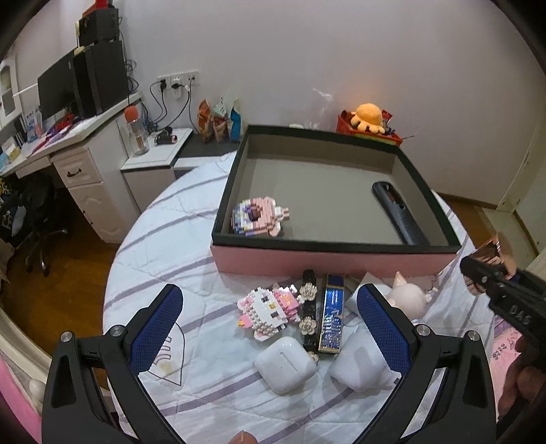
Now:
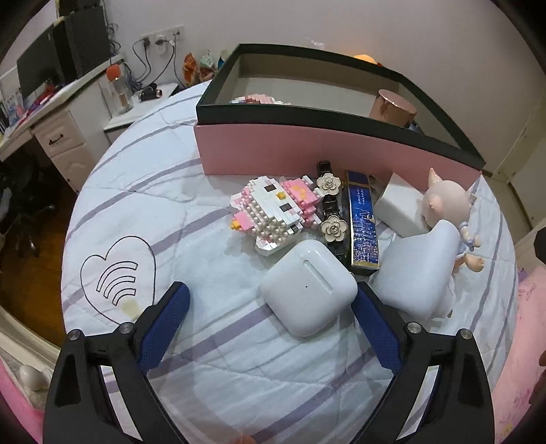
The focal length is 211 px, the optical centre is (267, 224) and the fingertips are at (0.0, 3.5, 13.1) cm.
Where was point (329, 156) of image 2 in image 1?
[313, 266]
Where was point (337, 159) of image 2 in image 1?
[320, 266]
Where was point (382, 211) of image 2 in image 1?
[351, 305]
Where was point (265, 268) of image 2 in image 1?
[260, 349]
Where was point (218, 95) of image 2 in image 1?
[227, 206]
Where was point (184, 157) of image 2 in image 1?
[201, 253]
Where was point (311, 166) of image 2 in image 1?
[299, 271]
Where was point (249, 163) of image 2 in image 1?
[252, 268]
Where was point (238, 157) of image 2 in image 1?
[243, 266]
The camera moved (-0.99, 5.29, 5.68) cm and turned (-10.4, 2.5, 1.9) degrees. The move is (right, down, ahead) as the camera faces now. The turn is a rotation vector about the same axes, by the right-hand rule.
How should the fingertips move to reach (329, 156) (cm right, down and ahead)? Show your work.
In image 1: (313, 266)
Lens distortion: too large to triangulate
Estimated depth: about 14.4 cm
Right of the camera: about 4.5 cm
Down from the camera: about -5.0 cm
From the fingertips = (right, down, depth) - fingertips = (4.5, -5.0, 14.4) - (0.0, 3.5, 13.1) = (4.5, -8.5, 1.3) cm
Would closing now pinch that exact spot? no
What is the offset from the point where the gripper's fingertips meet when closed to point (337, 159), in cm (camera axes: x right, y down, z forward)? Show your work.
In image 1: (320, 266)
Lens distortion: too large to triangulate
Estimated depth: about 14.6 cm
Right of the camera: about 5.2 cm
Down from the camera: about -4.9 cm
From the fingertips = (right, down, depth) - fingertips = (5.2, -4.9, 14.6) - (0.0, 3.5, 13.1) = (5.2, -8.4, 1.5) cm
Would closing now pinch that exact spot? no
